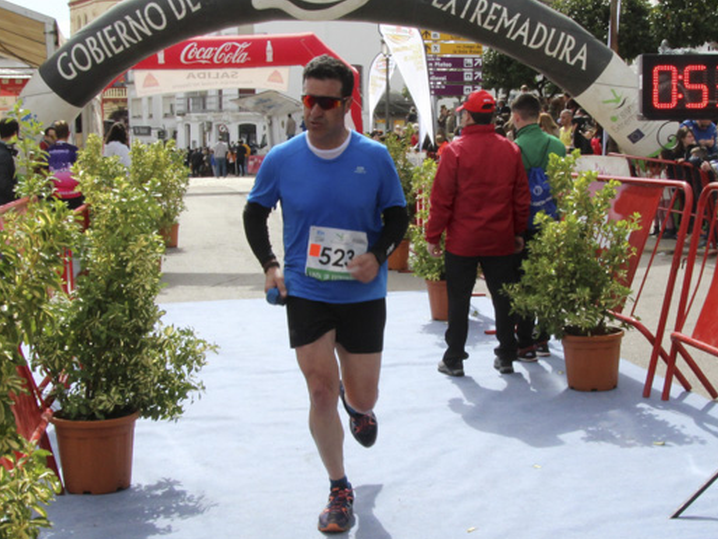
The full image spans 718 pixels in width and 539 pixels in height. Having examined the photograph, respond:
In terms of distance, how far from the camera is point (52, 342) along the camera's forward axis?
4.78 m

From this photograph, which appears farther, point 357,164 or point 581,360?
point 581,360

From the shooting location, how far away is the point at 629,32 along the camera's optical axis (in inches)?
956

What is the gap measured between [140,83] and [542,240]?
57.4ft

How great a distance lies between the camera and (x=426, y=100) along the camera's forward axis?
46.9ft

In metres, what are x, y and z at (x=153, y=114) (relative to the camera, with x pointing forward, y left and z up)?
(68.18, 12.88, 9.75)

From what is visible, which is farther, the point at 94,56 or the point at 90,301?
the point at 94,56

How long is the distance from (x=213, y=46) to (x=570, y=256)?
14682 millimetres

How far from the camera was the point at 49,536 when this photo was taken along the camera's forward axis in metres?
4.35

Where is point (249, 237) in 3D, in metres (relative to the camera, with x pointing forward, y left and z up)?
(4.52, 0.45, 0.13)

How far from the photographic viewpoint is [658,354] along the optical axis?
6301mm

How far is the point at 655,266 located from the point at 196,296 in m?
5.31

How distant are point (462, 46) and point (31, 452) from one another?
989 inches

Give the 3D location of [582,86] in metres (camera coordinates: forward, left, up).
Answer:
(11.98, -2.51, 2.06)

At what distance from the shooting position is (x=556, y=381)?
6788 mm

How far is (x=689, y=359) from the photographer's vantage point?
6116 mm

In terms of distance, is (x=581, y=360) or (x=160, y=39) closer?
(x=581, y=360)

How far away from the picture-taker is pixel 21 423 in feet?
15.9

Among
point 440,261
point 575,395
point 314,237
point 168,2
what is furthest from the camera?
point 168,2

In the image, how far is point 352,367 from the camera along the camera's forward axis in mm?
4418

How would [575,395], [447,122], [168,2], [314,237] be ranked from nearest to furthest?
[314,237] → [575,395] → [168,2] → [447,122]

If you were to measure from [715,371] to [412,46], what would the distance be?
8835 mm

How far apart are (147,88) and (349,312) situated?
63.0ft
